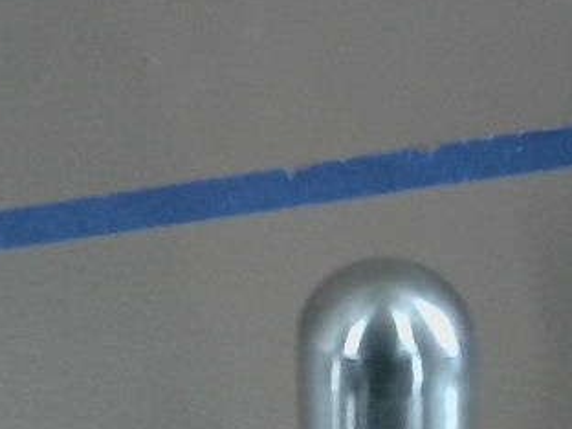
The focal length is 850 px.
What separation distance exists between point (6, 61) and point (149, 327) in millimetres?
73

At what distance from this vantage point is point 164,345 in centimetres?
22.0

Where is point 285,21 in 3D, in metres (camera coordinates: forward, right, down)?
(0.199, 0.000, -0.044)

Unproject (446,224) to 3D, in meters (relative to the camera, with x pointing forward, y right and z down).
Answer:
(0.206, 0.039, 0.002)

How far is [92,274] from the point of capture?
218 millimetres

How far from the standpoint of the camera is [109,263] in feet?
0.71

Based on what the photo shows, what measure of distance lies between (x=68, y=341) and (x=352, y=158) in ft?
0.29

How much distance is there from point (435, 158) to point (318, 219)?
0.104ft

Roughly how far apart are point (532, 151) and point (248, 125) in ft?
0.22

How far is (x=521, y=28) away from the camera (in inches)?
7.63

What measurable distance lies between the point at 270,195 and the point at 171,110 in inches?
1.22

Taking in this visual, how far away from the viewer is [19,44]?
8.12 inches

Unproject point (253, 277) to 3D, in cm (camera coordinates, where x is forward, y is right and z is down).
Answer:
(21.4, -0.8, 1.6)

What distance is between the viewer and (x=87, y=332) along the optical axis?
0.22m

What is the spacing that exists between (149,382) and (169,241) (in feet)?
0.13

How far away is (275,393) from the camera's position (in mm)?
219

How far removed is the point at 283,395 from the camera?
8.62 inches

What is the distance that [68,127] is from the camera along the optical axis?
8.26 inches

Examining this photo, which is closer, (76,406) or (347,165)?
(347,165)
